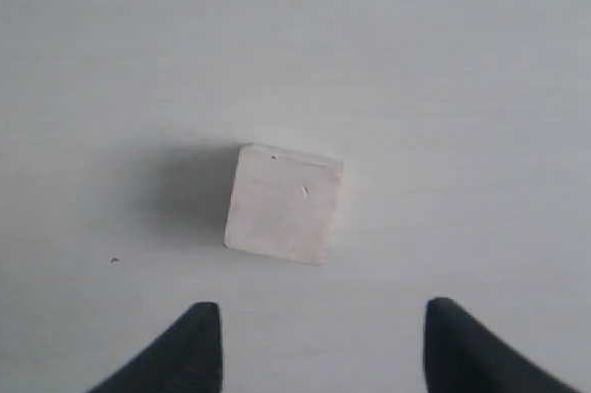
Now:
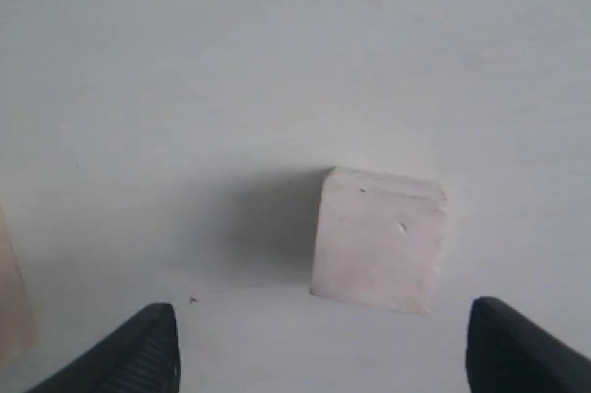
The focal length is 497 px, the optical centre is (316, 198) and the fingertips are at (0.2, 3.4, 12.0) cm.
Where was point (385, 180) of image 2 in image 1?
[294, 153]
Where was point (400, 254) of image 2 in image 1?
[302, 212]
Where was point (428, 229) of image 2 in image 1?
[326, 193]
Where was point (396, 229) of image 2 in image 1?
[299, 192]
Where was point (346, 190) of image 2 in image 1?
[260, 155]
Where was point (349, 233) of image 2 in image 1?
[260, 193]
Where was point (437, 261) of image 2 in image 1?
[333, 219]
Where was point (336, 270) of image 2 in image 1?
[247, 224]
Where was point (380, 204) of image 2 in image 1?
[287, 170]
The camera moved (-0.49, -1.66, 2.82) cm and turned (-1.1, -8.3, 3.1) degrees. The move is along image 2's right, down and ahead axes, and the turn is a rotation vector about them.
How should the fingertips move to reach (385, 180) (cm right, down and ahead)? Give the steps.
Match in image 1: (294, 153)
Lens distortion: small
With the camera's turn undone = (294, 153) rotated by (1.1, 8.3, -3.1) degrees = (363, 142)
Parallax in y = 142 - 180 = -38 px
Pixels from centre = 142 - 198 = -56 px
Depth = (focal length * move down - pixels from centre * move ahead) / parallax = (497 * (-1.66) - (-56) * 2.82) / (-38) = (-825.02 - (-157.92)) / (-38) = -667.1 / (-38) = 17.6 cm
Right of the camera = (x - centre x) * depth / focal length = (385 - 316) * 17.6 / 497 = 2.4 cm
Down from the camera = (y - centre y) * depth / focal length = (180 - 198) * 17.6 / 497 = -0.6 cm
Offset = (right, down, depth) - fingertips = (2.4, -0.6, 17.6) - (0.2, 3.4, 12.0) = (2.2, -4.0, 5.6) cm
Between the fingers? no
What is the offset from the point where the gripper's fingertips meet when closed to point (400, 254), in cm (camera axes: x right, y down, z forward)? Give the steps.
Match in image 1: (302, 212)
Lens distortion: small
With the camera's turn undone = (302, 212) rotated by (1.1, 8.3, -3.1) degrees = (375, 201)
Parallax in y = 201 - 254 = -53 px
Pixels from centre = 201 - 198 = 3 px
Depth = (focal length * move down - pixels from centre * move ahead) / parallax = (497 * (-1.66) - 3 * 2.82) / (-53) = (-825.02 - 8.46) / (-53) = -833.48 / (-53) = 15.7 cm
Right of the camera = (x - centre x) * depth / focal length = (400 - 316) * 15.7 / 497 = 2.7 cm
Down from the camera = (y - centre y) * depth / focal length = (254 - 198) * 15.7 / 497 = 1.8 cm
Offset = (right, down, depth) - fingertips = (2.7, 1.8, 15.7) - (0.2, 3.4, 12.0) = (2.5, -1.6, 3.7) cm
Between the fingers? no
